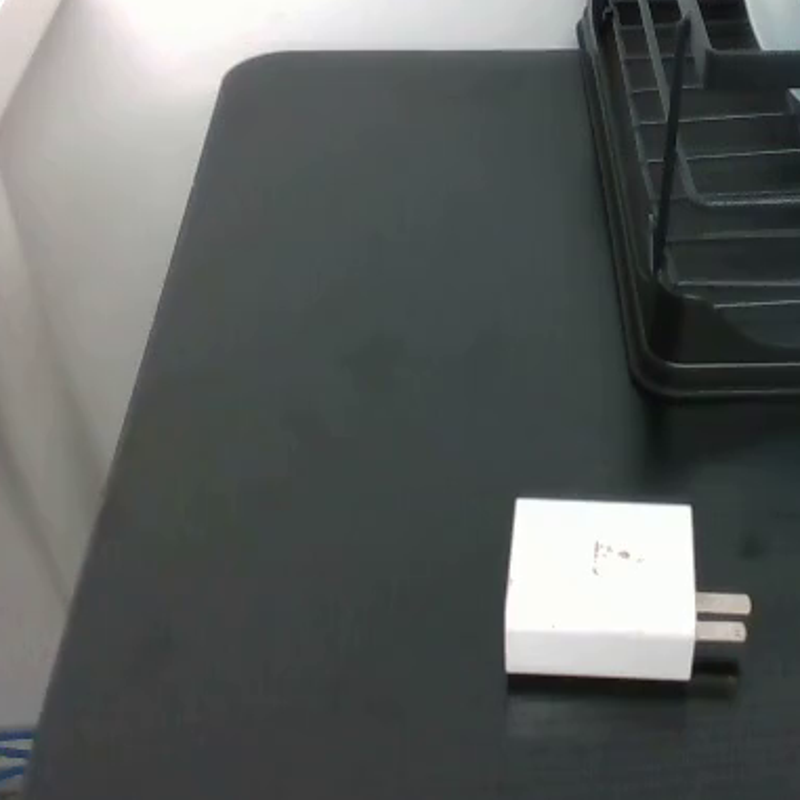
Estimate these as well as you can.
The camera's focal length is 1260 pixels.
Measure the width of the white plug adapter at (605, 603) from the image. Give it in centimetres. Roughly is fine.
7
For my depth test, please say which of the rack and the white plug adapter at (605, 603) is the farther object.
rack
